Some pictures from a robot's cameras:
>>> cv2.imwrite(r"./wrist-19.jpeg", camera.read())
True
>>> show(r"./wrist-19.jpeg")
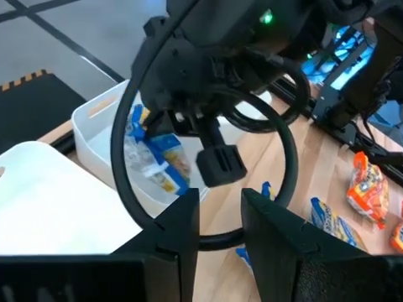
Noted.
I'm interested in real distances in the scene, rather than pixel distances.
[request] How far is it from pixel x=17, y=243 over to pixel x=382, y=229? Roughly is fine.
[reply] About 65 centimetres, straight-line.
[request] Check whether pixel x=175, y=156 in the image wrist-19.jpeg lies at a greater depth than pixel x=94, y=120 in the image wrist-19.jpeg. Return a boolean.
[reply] False
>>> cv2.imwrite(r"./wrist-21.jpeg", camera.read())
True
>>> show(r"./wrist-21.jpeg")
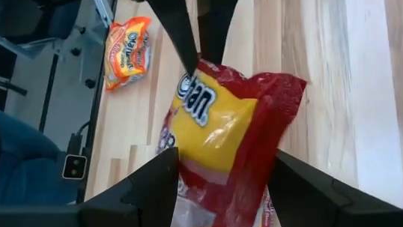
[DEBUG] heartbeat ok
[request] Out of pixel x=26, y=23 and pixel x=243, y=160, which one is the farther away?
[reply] I'd go with pixel x=26, y=23.
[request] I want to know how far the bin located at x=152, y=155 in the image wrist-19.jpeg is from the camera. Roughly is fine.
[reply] Roughly 33 centimetres from the viewpoint.
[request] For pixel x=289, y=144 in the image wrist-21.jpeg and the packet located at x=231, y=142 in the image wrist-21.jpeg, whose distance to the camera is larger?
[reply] The more distant is pixel x=289, y=144 in the image wrist-21.jpeg.
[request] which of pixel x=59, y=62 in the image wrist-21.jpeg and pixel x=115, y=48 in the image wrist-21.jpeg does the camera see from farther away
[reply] Pixel x=59, y=62 in the image wrist-21.jpeg, it's more distant.
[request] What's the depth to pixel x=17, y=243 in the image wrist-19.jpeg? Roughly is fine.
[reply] About 30 centimetres from the camera.
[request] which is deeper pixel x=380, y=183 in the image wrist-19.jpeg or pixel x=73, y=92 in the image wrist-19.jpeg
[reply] Looks like pixel x=73, y=92 in the image wrist-19.jpeg.
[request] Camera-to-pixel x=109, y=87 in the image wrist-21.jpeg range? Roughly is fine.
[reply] About 48 centimetres.
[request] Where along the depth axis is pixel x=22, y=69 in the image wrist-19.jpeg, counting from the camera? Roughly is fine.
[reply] About 148 centimetres.
